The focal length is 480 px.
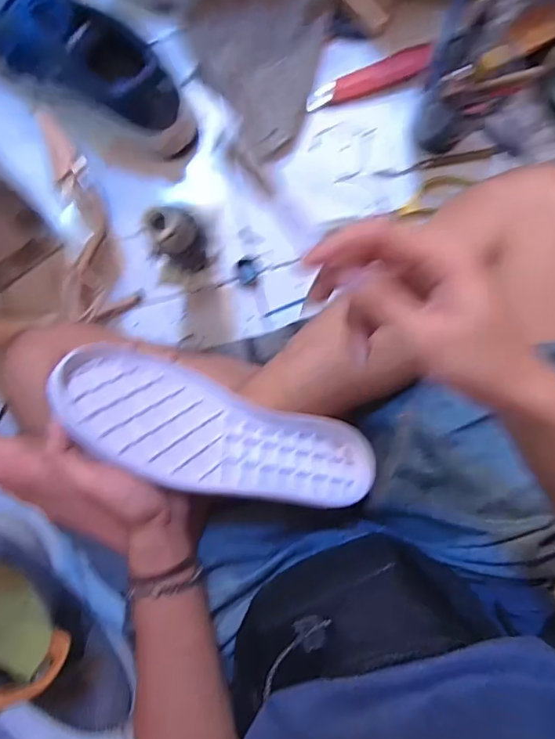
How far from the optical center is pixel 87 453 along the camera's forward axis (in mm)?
345

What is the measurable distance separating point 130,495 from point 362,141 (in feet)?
1.628

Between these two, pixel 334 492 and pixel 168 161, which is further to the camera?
pixel 168 161

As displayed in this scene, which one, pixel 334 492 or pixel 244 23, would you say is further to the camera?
pixel 244 23

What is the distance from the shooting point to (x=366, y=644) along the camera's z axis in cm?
32.7

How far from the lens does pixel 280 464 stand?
0.421 m

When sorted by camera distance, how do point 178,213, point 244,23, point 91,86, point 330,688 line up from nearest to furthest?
point 330,688 → point 178,213 → point 91,86 → point 244,23

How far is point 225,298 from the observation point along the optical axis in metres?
0.592

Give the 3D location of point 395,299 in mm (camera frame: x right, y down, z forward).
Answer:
(65, -38, 275)

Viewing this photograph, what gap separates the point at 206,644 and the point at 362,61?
2.144 ft

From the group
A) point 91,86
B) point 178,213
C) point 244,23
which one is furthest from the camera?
point 244,23

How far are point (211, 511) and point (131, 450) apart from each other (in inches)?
4.78

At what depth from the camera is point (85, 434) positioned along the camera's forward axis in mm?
348

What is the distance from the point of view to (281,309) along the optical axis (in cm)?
60.3

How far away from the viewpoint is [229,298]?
59.3cm

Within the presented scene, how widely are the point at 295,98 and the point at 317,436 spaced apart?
41.2 centimetres

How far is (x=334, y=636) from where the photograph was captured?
0.343 metres

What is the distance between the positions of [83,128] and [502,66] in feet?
1.461

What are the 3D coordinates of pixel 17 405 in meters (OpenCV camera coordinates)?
(-0.259, 0.037, 0.467)

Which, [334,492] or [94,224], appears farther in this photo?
[94,224]

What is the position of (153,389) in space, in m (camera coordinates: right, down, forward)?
(-0.104, 0.018, 0.397)

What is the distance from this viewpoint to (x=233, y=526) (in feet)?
1.468

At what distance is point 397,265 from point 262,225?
0.348 meters
